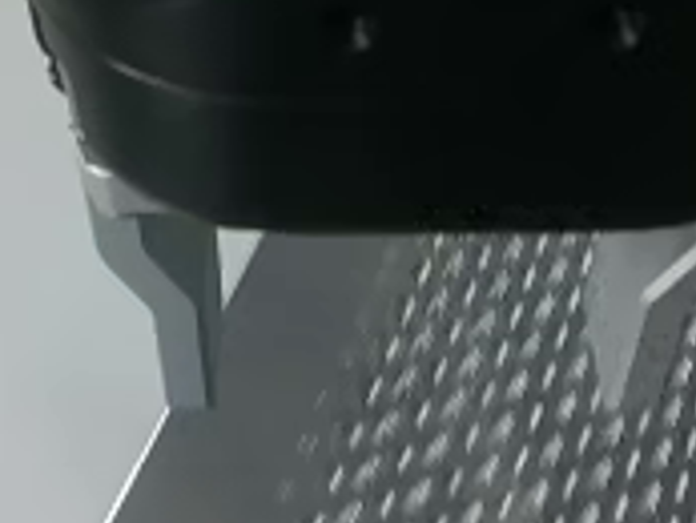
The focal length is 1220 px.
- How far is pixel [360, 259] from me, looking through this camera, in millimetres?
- Its depth is about 485mm.
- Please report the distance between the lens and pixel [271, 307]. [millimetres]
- Around 462mm.
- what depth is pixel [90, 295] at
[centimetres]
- Roughly 45.1cm.
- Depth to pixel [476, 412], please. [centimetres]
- Close to 45.7cm.
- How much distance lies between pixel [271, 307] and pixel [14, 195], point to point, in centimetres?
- I get 10.8cm.
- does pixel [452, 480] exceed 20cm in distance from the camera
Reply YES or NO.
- YES
